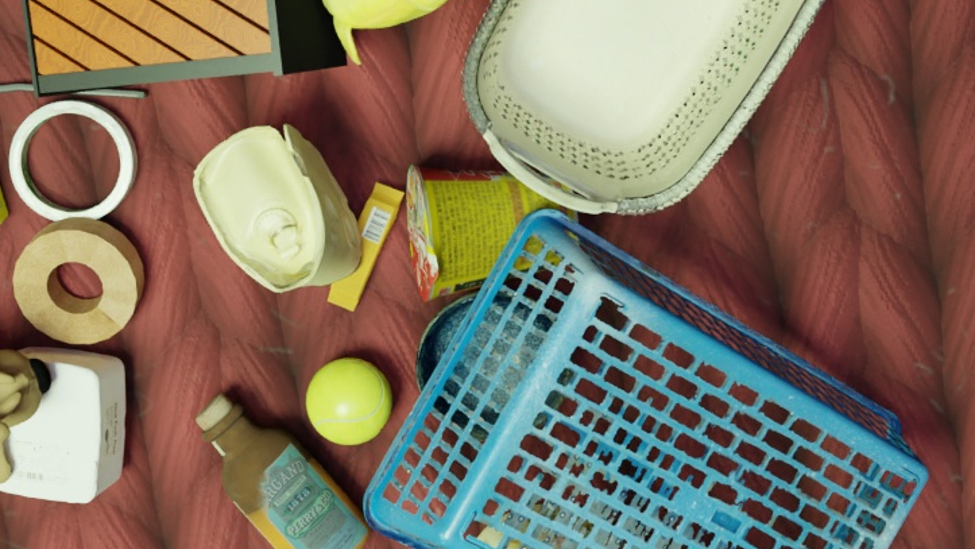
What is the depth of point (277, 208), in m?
0.84
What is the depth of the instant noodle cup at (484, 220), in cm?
90.2
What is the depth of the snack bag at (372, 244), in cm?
93.9
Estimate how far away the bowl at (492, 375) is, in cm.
92.8
